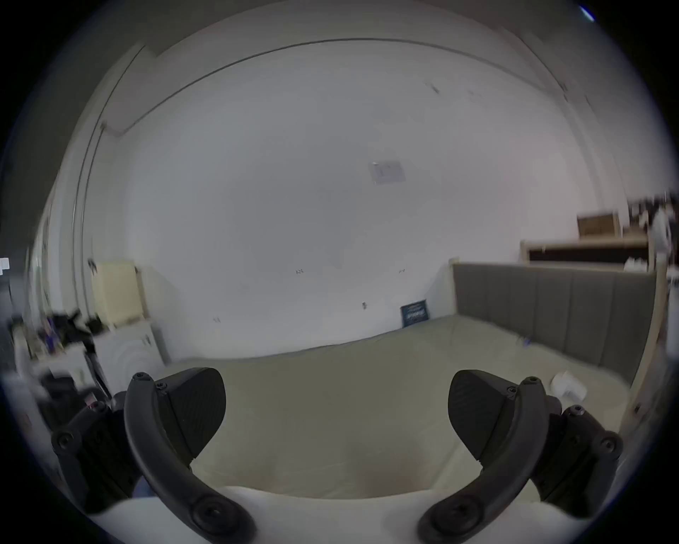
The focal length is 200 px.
Input: How much distance separates the camera from point x=411, y=165? Write numbers in words.
Output: One thousand one hundred eighty-five millimetres
Input: Distance, point x=428, y=253 to point x=416, y=350? Write numbers in words.
Output: Six hundred forty-four millimetres
Input: Do you think point x=392, y=350 or point x=428, y=253 is closer to the camera?
Output: Point x=392, y=350
Input: What distance is point x=410, y=387 from the camera at? Write numbers in words.
Output: Five hundred ninety millimetres
Input: Compare point x=491, y=208 with point x=416, y=350: which one is closer to the camera?
Output: Point x=416, y=350
Input: If I'm looking through this camera, how far away is point x=473, y=232? Write numbers in words.
Output: One thousand two hundred thirty-two millimetres
Input: Length of the straight line joining point x=491, y=208 and point x=410, y=387? Write numbers in words.
Output: One thousand four hundred fifty-one millimetres
